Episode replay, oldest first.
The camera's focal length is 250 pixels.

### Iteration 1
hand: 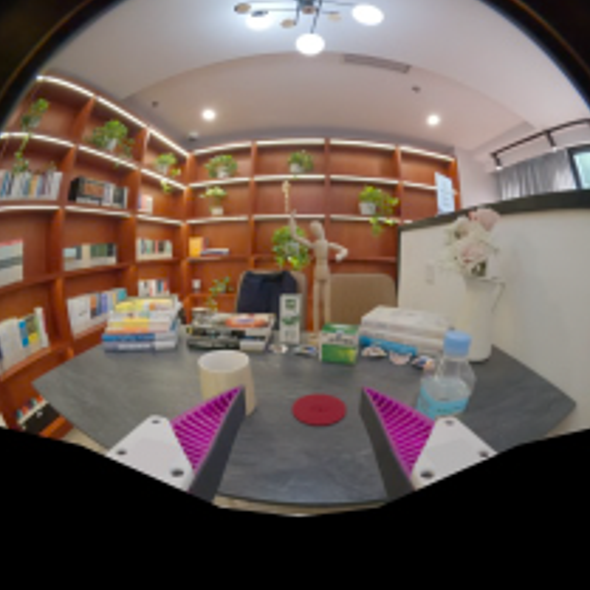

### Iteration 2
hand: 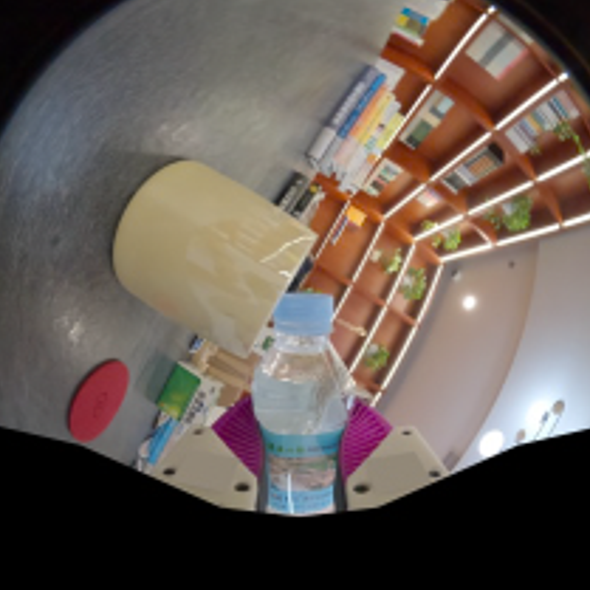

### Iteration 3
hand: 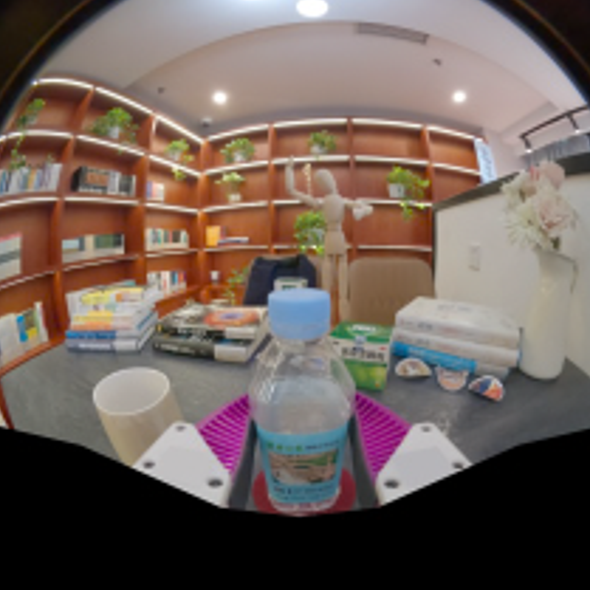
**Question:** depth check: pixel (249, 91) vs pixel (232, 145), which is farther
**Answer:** I think pixel (232, 145).

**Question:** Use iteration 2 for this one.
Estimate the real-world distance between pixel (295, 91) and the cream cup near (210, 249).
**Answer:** About 0.18 m, straight-line.

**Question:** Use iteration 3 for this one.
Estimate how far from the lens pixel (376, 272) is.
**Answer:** Looks like 0.97 m.

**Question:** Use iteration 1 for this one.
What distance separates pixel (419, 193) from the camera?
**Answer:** Roughly 2.37 m.

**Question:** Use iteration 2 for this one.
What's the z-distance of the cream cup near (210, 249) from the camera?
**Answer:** The depth is 0.09 m.

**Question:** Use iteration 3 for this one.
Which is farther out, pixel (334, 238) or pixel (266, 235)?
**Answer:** Pixel (266, 235) sits farther back.

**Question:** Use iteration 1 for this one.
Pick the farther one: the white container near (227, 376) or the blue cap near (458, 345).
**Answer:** Farther: the white container

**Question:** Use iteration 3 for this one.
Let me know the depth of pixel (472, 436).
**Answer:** Estimated at 0.18 m.

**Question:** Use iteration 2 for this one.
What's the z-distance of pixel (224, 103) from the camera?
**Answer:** I'd say 0.10 m.

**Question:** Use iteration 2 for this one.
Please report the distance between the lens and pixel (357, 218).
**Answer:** Looks like 2.47 m.

